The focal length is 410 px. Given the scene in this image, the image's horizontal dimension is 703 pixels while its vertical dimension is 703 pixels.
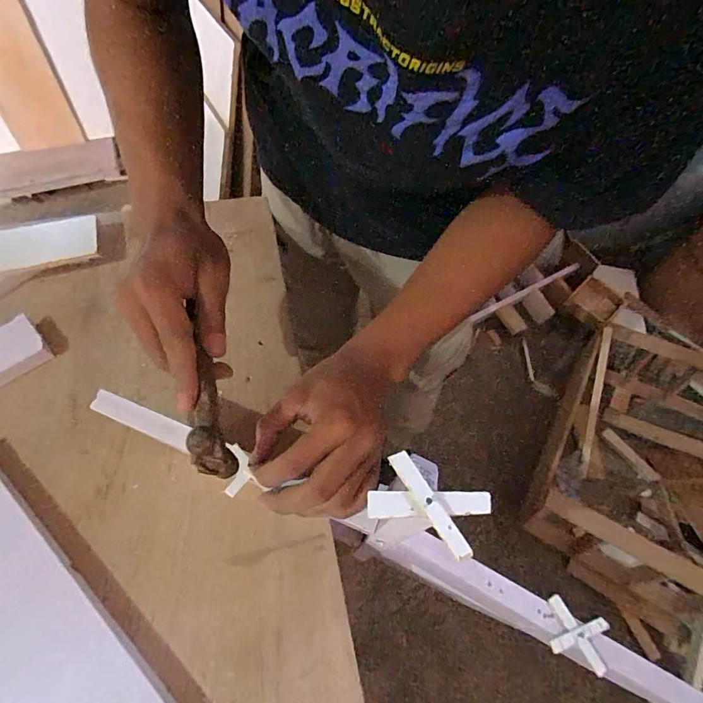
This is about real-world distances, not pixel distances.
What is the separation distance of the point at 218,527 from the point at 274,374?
0.522 ft

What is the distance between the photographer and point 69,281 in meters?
0.492

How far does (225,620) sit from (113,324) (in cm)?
33.2

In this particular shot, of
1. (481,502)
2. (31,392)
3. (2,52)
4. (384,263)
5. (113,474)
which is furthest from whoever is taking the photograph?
(2,52)

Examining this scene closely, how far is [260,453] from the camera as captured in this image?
314mm

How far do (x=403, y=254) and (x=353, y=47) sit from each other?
10.54 inches

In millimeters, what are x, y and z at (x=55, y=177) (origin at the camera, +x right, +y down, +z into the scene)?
(-1160, -682, 1595)

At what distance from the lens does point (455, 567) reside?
0.312 meters

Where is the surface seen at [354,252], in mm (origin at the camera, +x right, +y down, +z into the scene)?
(5, -139, 570)

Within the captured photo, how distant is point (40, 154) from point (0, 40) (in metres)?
0.362

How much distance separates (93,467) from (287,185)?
38.9 centimetres

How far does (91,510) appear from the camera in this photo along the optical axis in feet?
1.197

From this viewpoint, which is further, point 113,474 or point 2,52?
point 2,52

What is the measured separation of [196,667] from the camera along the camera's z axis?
31.1 centimetres

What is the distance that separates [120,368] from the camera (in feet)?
1.446

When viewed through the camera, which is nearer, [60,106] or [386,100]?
[386,100]

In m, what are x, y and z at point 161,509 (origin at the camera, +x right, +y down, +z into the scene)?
(-0.174, 0.144, 0.371)

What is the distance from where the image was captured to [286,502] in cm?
29.4

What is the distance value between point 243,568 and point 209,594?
32mm

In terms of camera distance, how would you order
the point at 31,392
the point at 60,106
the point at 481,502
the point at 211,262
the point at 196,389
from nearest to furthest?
the point at 481,502
the point at 196,389
the point at 211,262
the point at 31,392
the point at 60,106

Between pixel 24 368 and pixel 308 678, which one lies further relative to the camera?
pixel 24 368

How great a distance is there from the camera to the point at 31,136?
1.617 meters

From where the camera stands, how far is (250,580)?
13.50 inches
